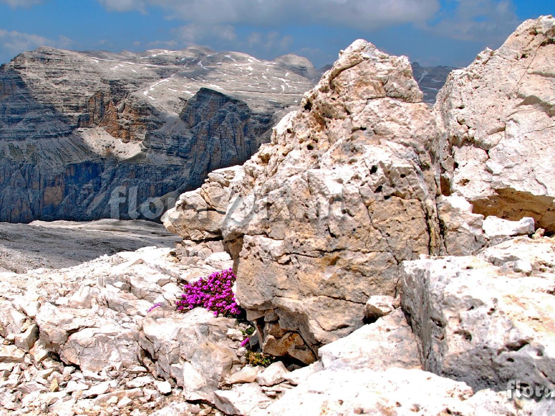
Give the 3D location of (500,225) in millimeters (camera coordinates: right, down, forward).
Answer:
(3686, 300, 8692)

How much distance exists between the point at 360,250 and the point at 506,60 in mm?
6089

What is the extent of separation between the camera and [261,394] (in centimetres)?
823

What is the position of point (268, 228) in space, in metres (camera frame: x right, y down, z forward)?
(-0.17, 0.37, 8.76)

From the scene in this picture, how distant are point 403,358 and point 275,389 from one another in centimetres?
260

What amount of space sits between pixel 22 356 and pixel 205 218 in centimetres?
997

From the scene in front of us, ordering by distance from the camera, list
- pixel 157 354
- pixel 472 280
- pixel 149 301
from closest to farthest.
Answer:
pixel 472 280 < pixel 157 354 < pixel 149 301

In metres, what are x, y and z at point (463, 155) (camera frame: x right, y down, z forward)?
(3.89, -1.09, 10.88)

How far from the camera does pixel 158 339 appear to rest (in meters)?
9.73

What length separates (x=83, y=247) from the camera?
53.2 metres

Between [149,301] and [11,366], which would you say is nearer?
[11,366]

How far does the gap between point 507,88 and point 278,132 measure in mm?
4919

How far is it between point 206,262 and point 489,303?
11.6 metres

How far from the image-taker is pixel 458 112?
37.2ft

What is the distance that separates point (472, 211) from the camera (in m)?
9.15

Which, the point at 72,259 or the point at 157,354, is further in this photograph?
the point at 72,259

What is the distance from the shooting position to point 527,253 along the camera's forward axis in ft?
22.7

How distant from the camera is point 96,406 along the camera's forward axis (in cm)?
888

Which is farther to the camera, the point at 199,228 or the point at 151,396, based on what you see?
the point at 199,228

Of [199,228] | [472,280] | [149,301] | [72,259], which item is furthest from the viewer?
[72,259]

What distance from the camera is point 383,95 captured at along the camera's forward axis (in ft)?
29.5

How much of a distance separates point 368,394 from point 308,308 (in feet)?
9.50

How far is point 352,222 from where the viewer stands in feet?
26.3
